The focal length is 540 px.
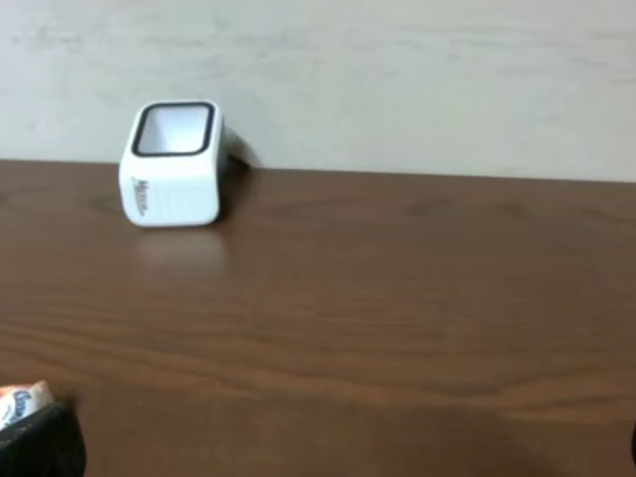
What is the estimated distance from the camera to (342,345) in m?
0.361

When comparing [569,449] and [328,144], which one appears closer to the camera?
[569,449]

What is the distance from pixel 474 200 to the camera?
21.12 inches

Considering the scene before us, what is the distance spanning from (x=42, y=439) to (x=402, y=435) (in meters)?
0.238

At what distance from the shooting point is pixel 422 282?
1.372 ft

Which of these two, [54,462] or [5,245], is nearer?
[54,462]

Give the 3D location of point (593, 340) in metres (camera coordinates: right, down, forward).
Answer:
(0.184, 0.068, 0.349)

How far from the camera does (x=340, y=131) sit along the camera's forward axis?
59.2cm

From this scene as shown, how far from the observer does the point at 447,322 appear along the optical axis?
375 mm

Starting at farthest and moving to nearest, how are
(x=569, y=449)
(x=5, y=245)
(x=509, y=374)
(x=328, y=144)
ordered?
(x=328, y=144) > (x=5, y=245) > (x=509, y=374) > (x=569, y=449)

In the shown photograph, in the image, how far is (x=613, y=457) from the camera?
0.887ft

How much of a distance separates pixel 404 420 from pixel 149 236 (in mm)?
304

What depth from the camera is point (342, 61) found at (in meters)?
0.556

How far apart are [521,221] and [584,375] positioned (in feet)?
0.658

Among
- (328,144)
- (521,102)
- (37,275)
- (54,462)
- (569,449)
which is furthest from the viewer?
(328,144)

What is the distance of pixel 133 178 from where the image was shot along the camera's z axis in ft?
1.612

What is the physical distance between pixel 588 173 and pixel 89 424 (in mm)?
515

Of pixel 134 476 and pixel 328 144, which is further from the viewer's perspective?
pixel 328 144

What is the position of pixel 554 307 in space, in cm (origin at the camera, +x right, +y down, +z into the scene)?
(17.2, 5.0, 38.2)

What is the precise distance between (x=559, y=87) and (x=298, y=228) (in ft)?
0.961

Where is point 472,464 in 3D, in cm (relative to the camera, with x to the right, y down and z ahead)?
(8.0, 11.7, 27.4)

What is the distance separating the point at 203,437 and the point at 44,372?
0.125 metres

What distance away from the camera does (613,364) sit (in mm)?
329
